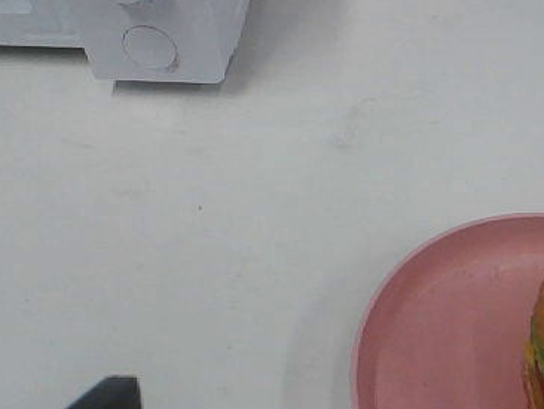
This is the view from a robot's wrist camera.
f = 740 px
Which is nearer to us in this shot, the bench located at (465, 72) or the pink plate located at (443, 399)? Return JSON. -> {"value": "pink plate"}
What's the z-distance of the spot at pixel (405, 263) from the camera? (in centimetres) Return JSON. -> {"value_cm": 38.8}
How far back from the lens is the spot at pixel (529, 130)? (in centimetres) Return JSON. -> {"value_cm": 49.1}
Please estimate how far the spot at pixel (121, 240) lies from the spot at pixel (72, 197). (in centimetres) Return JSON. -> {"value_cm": 5.3}
